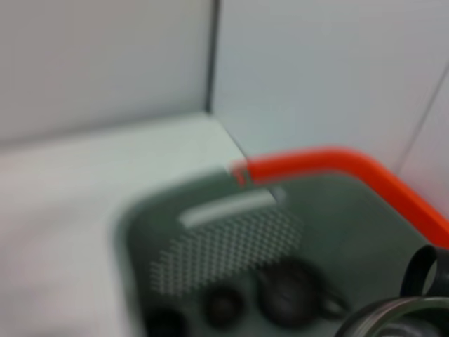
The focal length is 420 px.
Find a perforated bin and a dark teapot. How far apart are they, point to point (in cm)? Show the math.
Perforated bin: at (327, 207), depth: about 47.4 cm
Dark teapot: at (293, 294), depth: about 46.6 cm
Gap in the image plane: about 10.2 cm
Depth gap = 47.4 - 46.6 = 0.8 cm
Distance = sqrt(gap in the image plane^2 + depth gap^2) = sqrt(10.2^2 + 0.8^2) = 10.2 cm
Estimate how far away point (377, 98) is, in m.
0.426
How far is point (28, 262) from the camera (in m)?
0.519
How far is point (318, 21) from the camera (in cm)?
47.5
